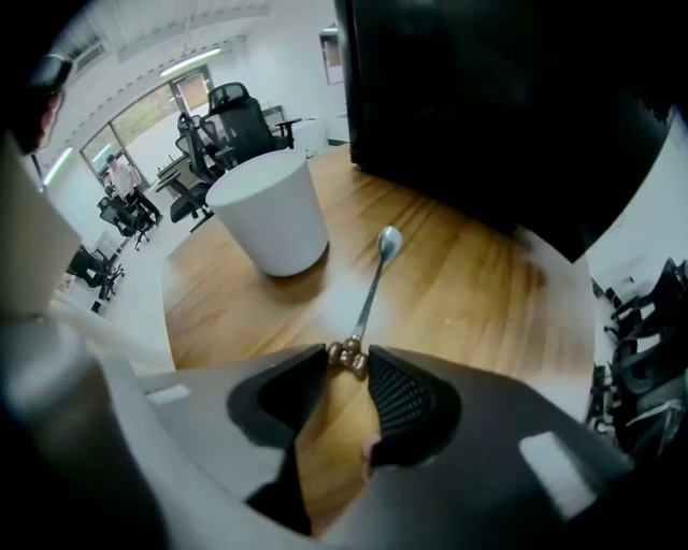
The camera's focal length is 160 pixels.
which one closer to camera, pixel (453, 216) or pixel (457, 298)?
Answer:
Pixel (457, 298) is closer to the camera.
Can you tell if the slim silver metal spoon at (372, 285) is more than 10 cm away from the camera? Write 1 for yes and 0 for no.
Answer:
1
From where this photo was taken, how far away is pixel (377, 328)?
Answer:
Approximately 12.2 cm.
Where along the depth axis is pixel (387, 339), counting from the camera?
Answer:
Approximately 11.6 cm.
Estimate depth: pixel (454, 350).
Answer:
10.3 cm, roughly.
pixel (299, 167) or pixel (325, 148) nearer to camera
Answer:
Pixel (299, 167), by the look of it.
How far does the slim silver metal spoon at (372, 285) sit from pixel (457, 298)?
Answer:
That's roughly 7.8 cm.
